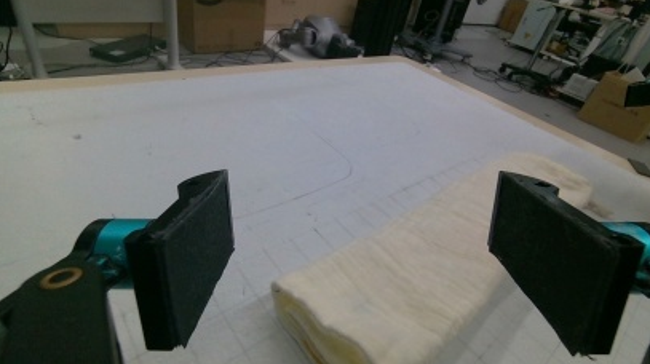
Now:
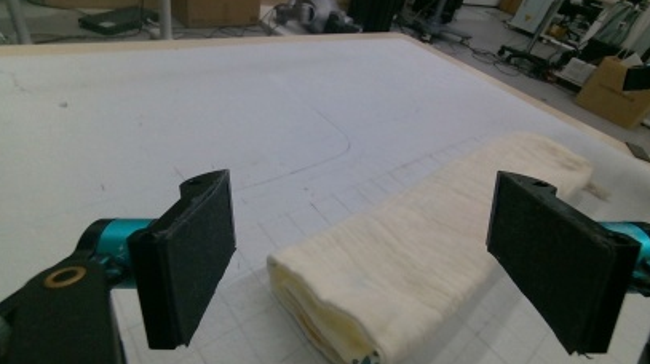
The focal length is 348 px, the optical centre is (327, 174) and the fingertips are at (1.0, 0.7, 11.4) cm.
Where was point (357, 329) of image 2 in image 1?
[359, 354]
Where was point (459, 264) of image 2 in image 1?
[459, 287]
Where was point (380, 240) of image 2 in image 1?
[382, 264]
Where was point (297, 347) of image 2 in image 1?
out of view
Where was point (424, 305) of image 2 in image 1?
[424, 329]
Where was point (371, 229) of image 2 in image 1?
[372, 253]
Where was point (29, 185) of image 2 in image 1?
[44, 216]
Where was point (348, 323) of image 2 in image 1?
[350, 348]
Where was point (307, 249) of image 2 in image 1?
[310, 275]
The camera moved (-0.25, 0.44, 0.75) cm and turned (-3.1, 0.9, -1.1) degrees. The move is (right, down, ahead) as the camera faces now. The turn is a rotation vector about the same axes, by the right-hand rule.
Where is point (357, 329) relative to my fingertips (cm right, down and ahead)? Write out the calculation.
In image 1: (359, 354)
Lens distortion: small
With the camera's turn undone = (359, 354) rotated by (3.1, -0.9, 1.1) degrees = (350, 331)
Disparity in x = 350 − 357 = -7 px, too small to triangulate
Estimated depth ≈ 13.3 cm
Right of the camera = (x − centre x) × depth ÷ focal length = (357 − 327) × 13.3 ÷ 348 = 1.1 cm
Down from the camera = (y − centre y) × depth ÷ focal length = (329 − 174) × 13.3 ÷ 348 = 5.9 cm
Offset = (right, down, depth) − fingertips = (1.1, 5.9, 13.3) − (1.0, 0.7, 11.4) = (0.1, 5.2, 1.9) cm
Would closing now pinch that exact spot? no
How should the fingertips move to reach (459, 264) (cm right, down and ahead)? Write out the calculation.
In image 1: (459, 287)
Lens distortion: small
With the camera's turn undone = (459, 287) rotated by (3.1, -0.9, 1.1) degrees = (449, 268)
Disparity in x = 449 − 459 = -10 px
Pixels from centre = 449 − 327 = 122 px
Depth = (focal length × move right − pixels from centre × move ahead) ÷ disparity = (348 × (-0.25) − 122 × 0.75) ÷ (-10) = (-87 − 91.5) ÷ (-10) = -178.5 ÷ (-10) = 17.9 cm
Right of the camera = (x − centre x) × depth ÷ focal length = (459 − 327) × 17.9 ÷ 348 = 6.8 cm
Down from the camera = (y − centre y) × depth ÷ focal length = (264 − 174) × 17.9 ÷ 348 = 4.6 cm
Offset = (right, down, depth) − fingertips = (6.8, 4.6, 17.9) − (1.0, 0.7, 11.4) = (5.8, 3.9, 6.5) cm
Would closing now pinch that exact spot? no
